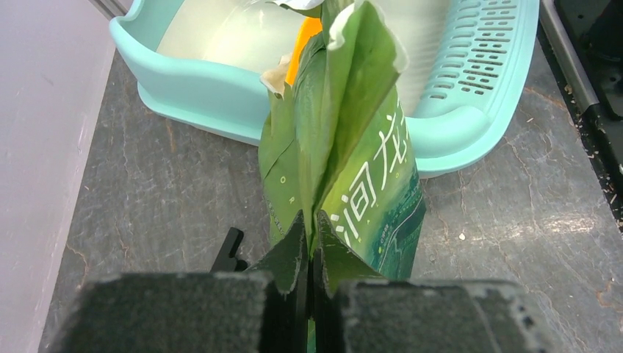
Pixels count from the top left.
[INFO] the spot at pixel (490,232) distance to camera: 34.6 centimeters
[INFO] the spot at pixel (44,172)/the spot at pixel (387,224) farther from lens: The spot at pixel (44,172)
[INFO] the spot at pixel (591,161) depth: 35.3 centimeters
